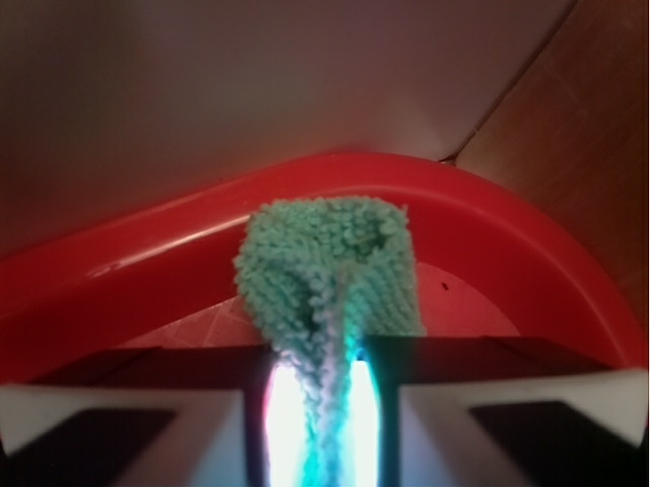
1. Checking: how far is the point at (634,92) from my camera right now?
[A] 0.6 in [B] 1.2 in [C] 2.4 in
[C] 2.4 in
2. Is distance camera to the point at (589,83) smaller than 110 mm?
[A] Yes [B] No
[A] Yes
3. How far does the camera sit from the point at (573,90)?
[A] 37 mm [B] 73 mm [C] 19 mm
[B] 73 mm
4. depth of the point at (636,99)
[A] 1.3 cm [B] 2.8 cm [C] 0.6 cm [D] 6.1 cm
[D] 6.1 cm
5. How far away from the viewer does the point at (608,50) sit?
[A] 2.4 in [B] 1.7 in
[A] 2.4 in
